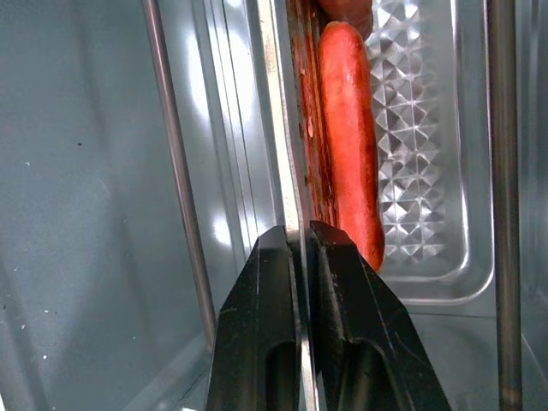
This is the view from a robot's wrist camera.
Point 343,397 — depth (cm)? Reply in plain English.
The camera is 6.2 cm from point 343,397.

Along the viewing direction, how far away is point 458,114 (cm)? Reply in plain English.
Close to 20.5 cm.

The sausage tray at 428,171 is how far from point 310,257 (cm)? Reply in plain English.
16.9 cm or so.

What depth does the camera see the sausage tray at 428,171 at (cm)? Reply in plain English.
About 21.8 cm.

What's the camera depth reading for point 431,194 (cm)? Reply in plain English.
Maybe 22.1 cm.

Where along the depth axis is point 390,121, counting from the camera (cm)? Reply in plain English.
The depth is 21.8 cm.

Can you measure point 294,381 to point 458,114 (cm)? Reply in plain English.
Roughly 20.2 cm in a straight line.

